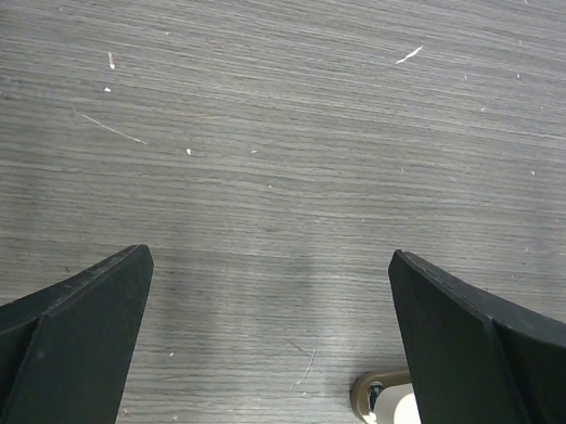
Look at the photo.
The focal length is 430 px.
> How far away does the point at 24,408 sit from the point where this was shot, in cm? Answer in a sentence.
The point at 24,408 sits 7 centimeters from the camera.
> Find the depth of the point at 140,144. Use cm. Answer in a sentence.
Measured from the camera, the point at 140,144 is 23 centimeters away.
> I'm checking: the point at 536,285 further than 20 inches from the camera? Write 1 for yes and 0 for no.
0
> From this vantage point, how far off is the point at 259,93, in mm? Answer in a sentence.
The point at 259,93 sits 251 millimeters from the camera.
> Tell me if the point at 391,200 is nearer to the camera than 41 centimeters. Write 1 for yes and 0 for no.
1
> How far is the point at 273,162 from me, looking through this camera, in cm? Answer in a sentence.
The camera is separated from the point at 273,162 by 24 centimeters.
